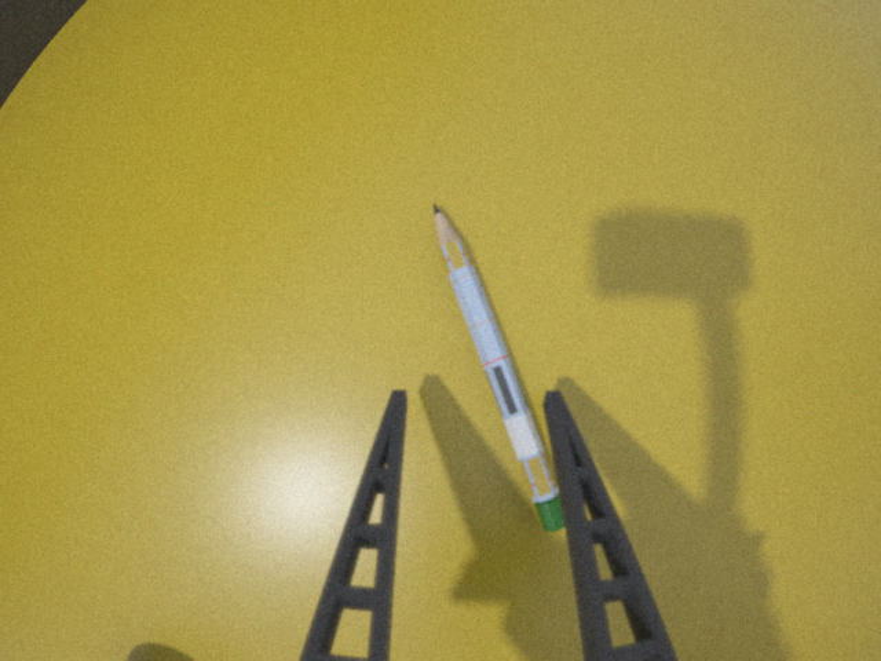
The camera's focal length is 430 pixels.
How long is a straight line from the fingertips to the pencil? 0.4 inches
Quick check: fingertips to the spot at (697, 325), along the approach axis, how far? 0.9 inches
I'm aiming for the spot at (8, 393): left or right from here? left
